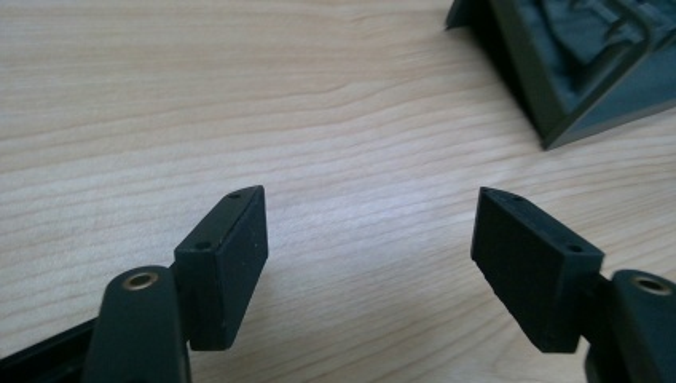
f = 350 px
Operator: Can you estimate how far the spot at (585,29) is from the spot at (300,201) (metres)? Just the number.
Robot: 0.149
Operator: Give me the depth of the basket @ (558,72). Give it in metres. Just the number.
Robot: 0.156
Operator: What's the distance between the spot at (593,55) and the basket @ (558,72) (metres)? Just the number.
Robot: 0.016
